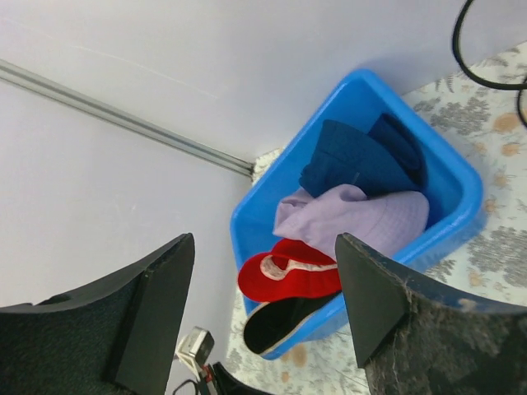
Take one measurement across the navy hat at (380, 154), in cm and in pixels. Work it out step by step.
Actual span ≈ 17.1 cm
Edge pixels: (310, 162), (420, 151)
Span in the image = sqrt((420 - 310)^2 + (162 - 151)^2) = 111 px
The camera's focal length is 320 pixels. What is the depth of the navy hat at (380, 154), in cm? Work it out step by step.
Distance = focal length * actual span / span in the image = 320 * 17.1 / 111 = 49.3 cm
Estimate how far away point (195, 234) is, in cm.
84.3
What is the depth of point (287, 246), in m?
0.51
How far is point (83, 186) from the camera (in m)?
0.70
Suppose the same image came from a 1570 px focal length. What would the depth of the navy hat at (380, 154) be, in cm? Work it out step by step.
Distance = focal length * actual span / span in the image = 1570 * 17.1 / 111 = 241.9 cm
